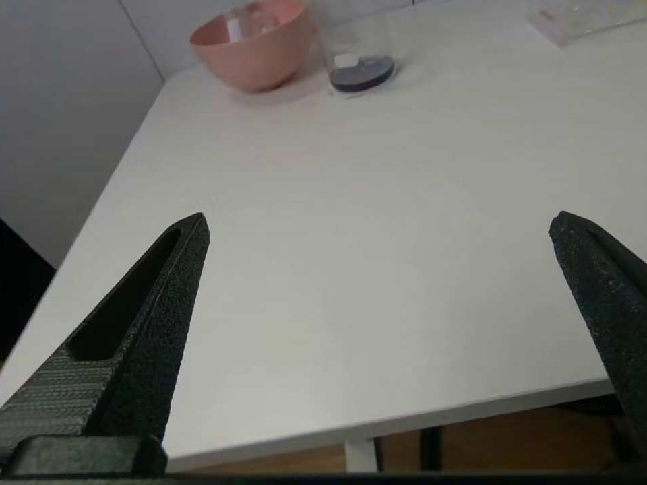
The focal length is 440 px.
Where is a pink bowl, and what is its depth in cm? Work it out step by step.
Location: (255, 62)
Edge pixels: (206, 66), (313, 27)
Apparent span = sqrt((313 - 206)^2 + (66 - 27)^2) = 114 px
Physical span ≈ 13.1 cm
Distance = focal length * physical span / apparent span = 440 * 13.1 / 114 = 50.6 cm
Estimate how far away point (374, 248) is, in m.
0.301
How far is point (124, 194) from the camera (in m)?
0.435
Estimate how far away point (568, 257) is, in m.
0.112
